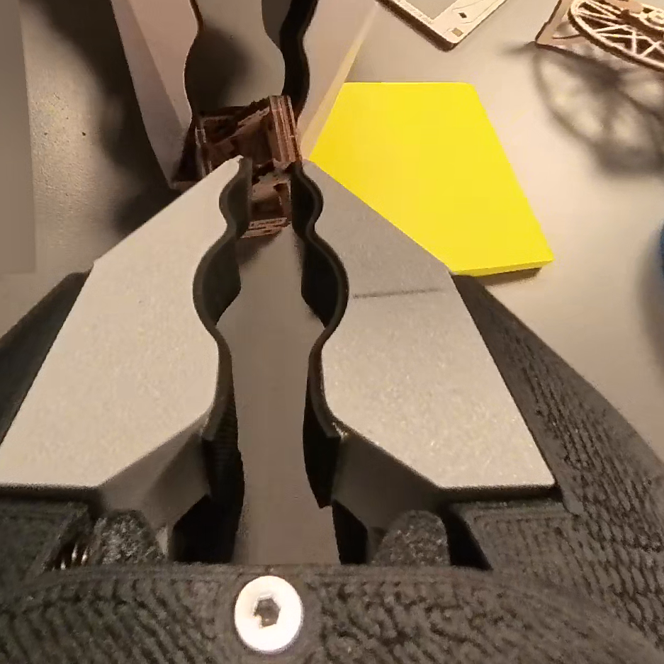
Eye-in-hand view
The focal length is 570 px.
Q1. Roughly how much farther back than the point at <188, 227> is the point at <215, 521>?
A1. 0.047 m

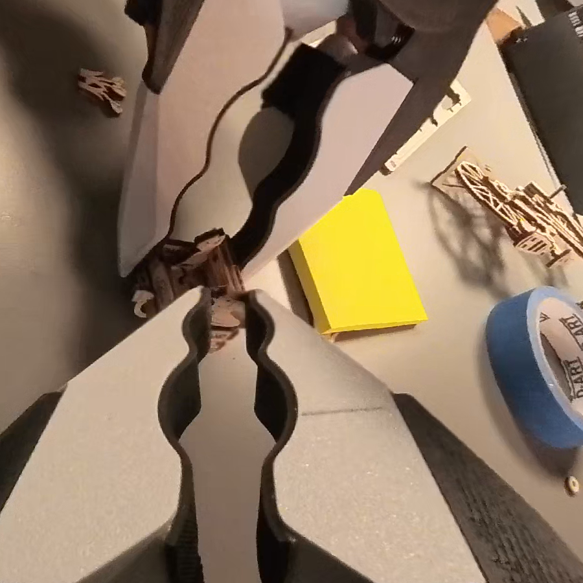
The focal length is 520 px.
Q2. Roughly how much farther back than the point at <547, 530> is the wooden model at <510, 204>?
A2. 0.294 m

